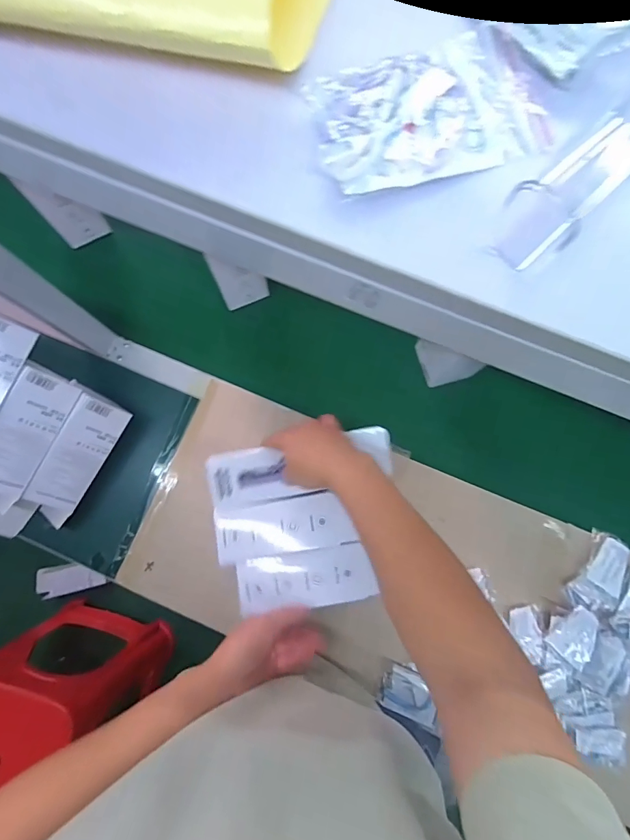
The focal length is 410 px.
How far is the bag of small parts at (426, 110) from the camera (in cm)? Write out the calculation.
Endpoints: (317, 154), (524, 84)
Real span ≈ 10.1 cm
Apparent span = sqrt((524 - 317)^2 + (154 - 84)^2) = 219 px
Distance = focal length * real span / apparent span = 410 * 10.1 / 219 = 18.9 cm
